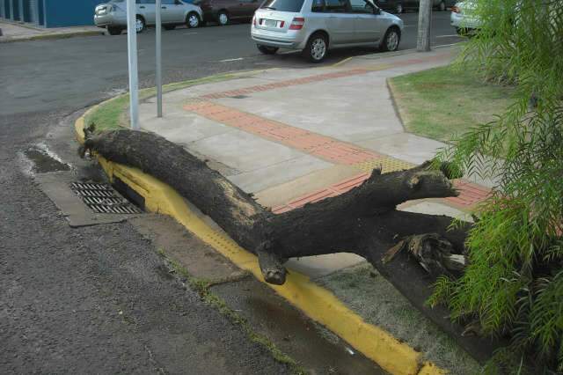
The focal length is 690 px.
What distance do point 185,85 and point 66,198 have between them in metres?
6.28

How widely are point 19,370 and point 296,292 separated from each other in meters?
1.99

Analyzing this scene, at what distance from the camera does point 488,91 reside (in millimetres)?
11586

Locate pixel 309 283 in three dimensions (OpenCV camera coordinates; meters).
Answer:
(0.21, 0.72, 5.23)

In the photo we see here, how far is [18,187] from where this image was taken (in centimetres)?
771

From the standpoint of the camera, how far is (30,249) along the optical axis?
603 cm

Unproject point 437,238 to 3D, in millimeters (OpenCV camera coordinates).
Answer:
(971, 320, 4316)

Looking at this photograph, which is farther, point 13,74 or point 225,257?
point 13,74

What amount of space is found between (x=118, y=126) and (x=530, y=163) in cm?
758

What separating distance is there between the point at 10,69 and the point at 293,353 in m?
13.5

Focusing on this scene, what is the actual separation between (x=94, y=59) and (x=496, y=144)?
15.7m

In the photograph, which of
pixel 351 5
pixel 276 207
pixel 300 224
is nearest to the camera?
pixel 300 224

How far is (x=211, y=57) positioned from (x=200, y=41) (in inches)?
146

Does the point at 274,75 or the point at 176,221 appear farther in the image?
the point at 274,75

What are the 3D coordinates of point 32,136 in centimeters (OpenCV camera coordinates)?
(-360, -73, 1005)

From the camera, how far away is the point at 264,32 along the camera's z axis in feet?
56.2

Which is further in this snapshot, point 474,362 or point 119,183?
point 119,183

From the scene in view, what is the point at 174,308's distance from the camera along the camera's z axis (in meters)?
5.10

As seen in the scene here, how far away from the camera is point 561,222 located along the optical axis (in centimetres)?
340

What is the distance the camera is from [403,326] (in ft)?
15.1

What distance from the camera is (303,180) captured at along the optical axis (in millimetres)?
7449

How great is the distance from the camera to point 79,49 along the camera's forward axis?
2009 centimetres

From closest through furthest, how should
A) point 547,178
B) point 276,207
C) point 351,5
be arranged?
1. point 547,178
2. point 276,207
3. point 351,5
